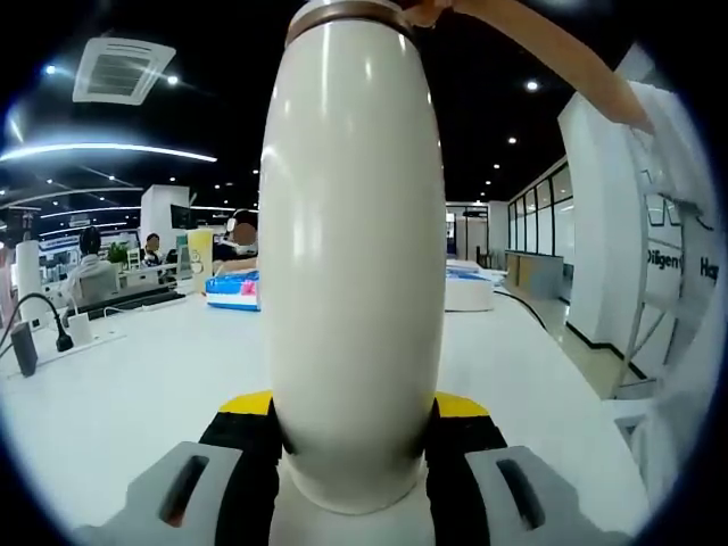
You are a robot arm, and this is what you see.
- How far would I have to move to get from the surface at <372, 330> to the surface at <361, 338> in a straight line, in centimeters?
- Straight line: 0.4 cm.
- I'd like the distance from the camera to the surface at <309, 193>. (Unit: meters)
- Somewhere near 0.060 m.
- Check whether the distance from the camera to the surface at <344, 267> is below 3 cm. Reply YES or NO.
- NO
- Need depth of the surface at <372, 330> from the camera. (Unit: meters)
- I'd say 0.064 m.
